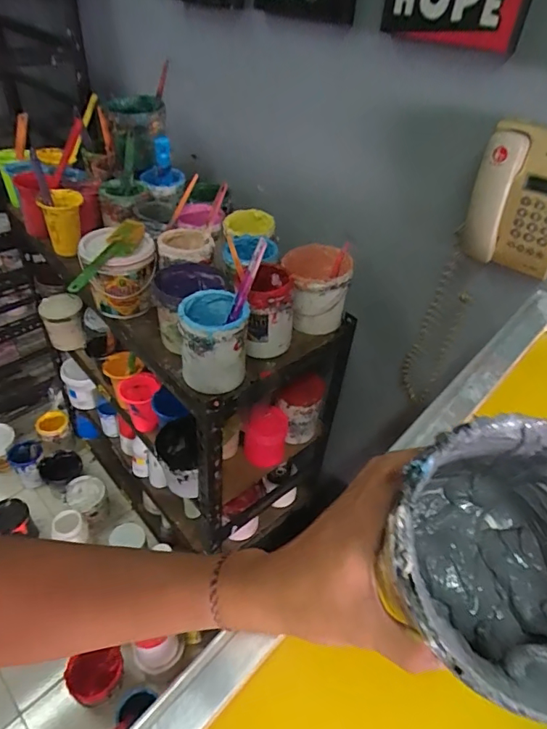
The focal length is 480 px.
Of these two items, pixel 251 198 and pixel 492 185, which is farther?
pixel 251 198

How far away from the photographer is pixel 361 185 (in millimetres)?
1160

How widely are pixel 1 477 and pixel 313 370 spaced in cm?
122.0

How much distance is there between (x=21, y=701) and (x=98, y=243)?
3.675 feet

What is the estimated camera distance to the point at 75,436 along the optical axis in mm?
1663

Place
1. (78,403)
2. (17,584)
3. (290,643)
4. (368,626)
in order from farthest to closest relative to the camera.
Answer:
(78,403)
(290,643)
(17,584)
(368,626)

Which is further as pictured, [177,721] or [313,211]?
[313,211]

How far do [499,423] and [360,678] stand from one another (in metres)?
0.260

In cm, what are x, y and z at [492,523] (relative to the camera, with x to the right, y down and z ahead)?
(15.2, 11.0, 33.0)

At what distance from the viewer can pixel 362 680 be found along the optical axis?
37.0cm

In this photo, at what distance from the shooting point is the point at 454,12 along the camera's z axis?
577 millimetres

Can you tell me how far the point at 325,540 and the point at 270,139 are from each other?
0.999 m

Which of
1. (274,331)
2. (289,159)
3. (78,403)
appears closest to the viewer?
(274,331)

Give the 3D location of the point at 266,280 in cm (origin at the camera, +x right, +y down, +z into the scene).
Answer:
(-1.2, -14.7, 83.0)

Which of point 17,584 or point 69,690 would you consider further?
point 69,690

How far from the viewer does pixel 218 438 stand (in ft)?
2.664

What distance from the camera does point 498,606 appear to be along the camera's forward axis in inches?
11.74

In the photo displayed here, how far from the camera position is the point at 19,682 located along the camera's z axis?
116.9cm

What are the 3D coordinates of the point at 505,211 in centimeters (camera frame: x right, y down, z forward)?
(31.3, -20.7, 64.3)

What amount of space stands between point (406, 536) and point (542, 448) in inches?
3.70

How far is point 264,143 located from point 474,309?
65.6 centimetres

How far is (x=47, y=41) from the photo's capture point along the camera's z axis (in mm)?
1266

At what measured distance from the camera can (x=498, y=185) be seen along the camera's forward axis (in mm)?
615
